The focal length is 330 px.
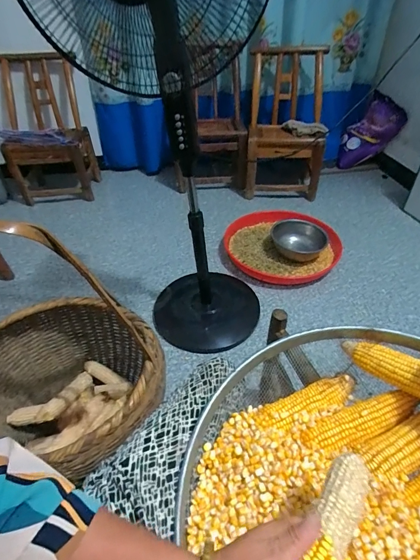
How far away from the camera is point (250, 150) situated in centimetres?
148.6

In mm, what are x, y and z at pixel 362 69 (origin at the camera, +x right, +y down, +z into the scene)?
(806, -1114, 1743)

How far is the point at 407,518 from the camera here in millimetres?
375

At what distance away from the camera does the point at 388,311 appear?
1.094 metres

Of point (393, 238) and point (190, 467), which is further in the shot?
point (393, 238)

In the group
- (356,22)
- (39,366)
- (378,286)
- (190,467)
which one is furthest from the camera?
(356,22)

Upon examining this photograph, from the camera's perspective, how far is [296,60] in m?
1.488

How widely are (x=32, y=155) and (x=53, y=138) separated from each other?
11.4 centimetres

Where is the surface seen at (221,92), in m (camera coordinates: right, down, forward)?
(0.059, -0.956, 1.680)

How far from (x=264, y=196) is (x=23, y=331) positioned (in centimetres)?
124.1

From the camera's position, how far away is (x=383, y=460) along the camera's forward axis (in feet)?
1.428

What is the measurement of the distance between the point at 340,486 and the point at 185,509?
0.643 ft

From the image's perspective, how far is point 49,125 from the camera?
163.5cm

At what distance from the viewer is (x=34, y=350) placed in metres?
0.805

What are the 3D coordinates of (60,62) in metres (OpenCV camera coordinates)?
(-0.622, -0.903, 1.366)

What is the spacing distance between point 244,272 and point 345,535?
3.294ft

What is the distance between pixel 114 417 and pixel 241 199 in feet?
4.219

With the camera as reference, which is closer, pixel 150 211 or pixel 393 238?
pixel 393 238

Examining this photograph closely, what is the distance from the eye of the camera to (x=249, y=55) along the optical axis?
4.967 feet

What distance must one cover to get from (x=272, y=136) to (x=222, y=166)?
0.392 metres

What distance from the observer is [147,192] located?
66.54 inches

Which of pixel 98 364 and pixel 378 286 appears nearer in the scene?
pixel 98 364

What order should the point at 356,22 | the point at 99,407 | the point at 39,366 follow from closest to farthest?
the point at 99,407 < the point at 39,366 < the point at 356,22
